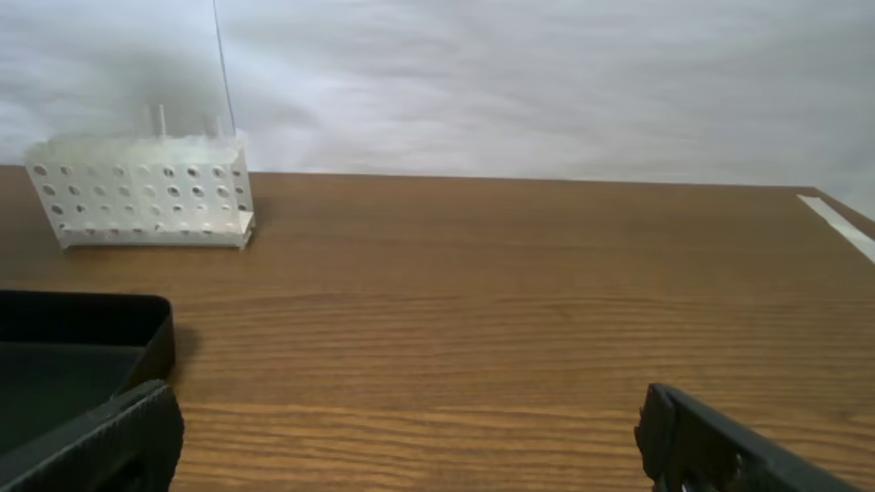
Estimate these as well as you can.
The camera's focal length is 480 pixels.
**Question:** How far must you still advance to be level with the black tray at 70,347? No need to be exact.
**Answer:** 7 inches in the pointing direction.

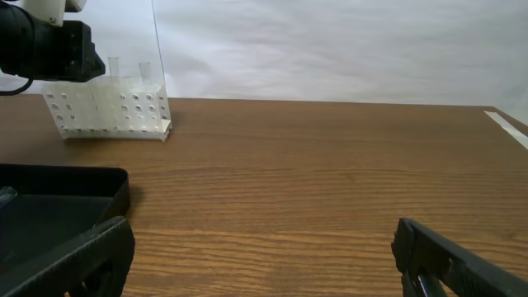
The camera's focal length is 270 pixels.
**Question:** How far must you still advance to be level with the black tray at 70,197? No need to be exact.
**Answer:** 7 inches in the pointing direction.

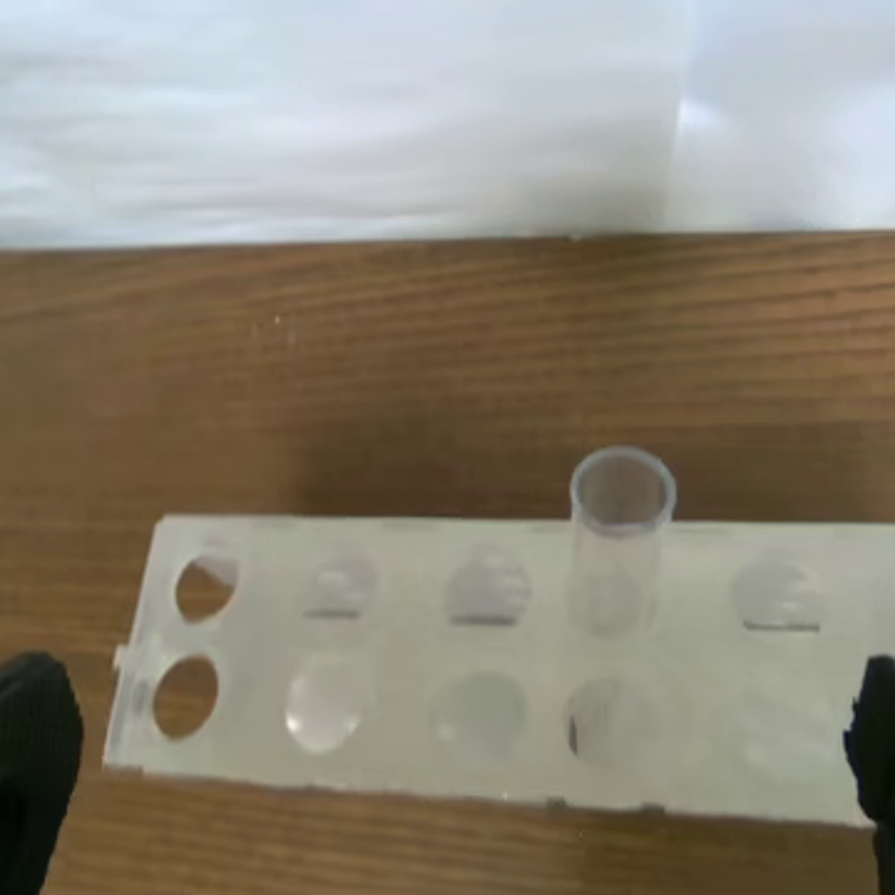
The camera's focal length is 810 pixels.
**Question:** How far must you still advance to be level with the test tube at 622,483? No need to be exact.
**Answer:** 3 inches in the pointing direction.

